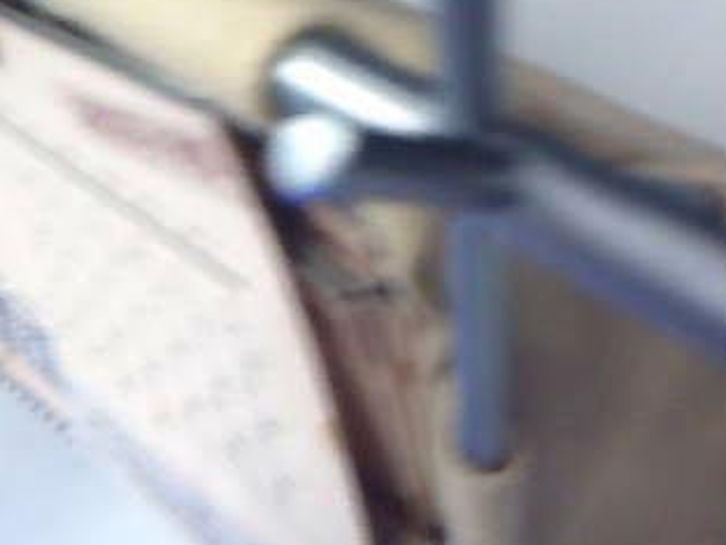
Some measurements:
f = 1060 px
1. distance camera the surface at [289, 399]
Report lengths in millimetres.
About 137 millimetres from the camera.
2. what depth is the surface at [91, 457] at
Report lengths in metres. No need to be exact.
Somewhere near 0.26 metres.
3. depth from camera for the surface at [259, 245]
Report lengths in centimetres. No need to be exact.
I'd say 12 centimetres.
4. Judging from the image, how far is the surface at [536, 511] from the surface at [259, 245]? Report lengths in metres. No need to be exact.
My estimate is 0.04 metres.
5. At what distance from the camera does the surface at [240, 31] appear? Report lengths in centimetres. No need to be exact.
Roughly 10 centimetres.
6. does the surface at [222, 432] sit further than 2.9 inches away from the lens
Yes.
